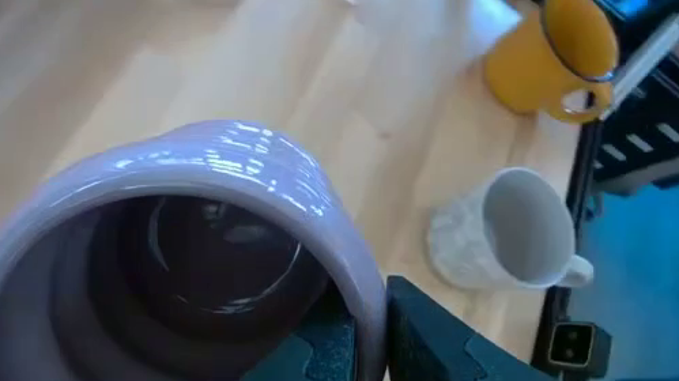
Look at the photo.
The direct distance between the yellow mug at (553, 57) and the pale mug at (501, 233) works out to 18.6 cm.
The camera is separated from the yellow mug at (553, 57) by 44.5 cm.
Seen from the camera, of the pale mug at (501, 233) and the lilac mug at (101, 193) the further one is the pale mug.
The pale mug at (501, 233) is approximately 12.5 cm in width.
